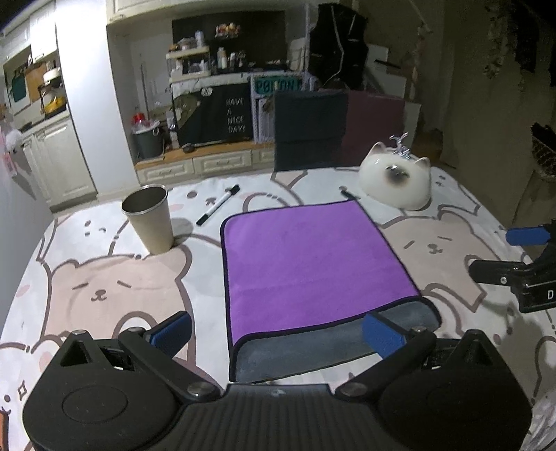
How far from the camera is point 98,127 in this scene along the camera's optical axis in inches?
58.65

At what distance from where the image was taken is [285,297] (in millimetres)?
366

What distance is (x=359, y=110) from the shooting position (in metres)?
1.685

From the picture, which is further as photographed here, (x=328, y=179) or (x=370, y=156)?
(x=328, y=179)

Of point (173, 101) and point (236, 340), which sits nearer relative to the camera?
point (236, 340)

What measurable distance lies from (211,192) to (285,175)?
0.184 m

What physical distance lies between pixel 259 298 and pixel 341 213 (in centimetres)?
25.1

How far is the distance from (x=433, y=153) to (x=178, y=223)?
9.297ft

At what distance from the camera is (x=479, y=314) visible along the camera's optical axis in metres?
0.332

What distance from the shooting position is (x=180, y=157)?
75.02 inches

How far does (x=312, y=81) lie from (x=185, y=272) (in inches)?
72.73

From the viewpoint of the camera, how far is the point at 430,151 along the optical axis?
229.9 centimetres

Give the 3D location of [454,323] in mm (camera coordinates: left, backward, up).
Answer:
(-275, -326, -109)

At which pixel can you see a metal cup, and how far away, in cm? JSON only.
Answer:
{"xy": [149, 218], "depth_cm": 36.8}

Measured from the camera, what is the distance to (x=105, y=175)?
179.1 centimetres

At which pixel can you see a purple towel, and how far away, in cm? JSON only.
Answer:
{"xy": [313, 260], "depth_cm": 41.7}

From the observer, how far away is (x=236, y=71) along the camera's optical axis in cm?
159.3

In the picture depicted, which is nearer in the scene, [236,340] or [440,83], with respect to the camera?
[236,340]

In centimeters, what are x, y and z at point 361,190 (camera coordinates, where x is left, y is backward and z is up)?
(-19.8, -57.7, 14.8)

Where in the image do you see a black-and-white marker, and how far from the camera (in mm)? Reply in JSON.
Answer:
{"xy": [218, 204], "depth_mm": 527}
